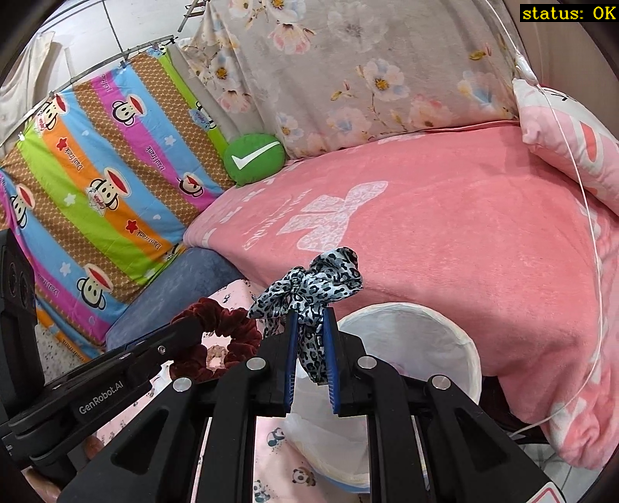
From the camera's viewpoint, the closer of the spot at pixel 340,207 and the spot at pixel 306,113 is the spot at pixel 340,207.
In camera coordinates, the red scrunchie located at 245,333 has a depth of 17.0 cm.
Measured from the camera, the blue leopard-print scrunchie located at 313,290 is 12.1 cm away.
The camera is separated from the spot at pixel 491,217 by 30.7 cm.
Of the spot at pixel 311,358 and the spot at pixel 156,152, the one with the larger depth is the spot at pixel 156,152.
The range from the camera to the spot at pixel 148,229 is 97.2 cm.
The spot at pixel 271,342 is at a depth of 9.2 cm.
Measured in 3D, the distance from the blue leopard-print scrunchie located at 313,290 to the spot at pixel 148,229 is 117.8 cm.
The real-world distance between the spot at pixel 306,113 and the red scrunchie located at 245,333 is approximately 105.7 cm.
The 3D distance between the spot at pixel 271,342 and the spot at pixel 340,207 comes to 51.0 cm.
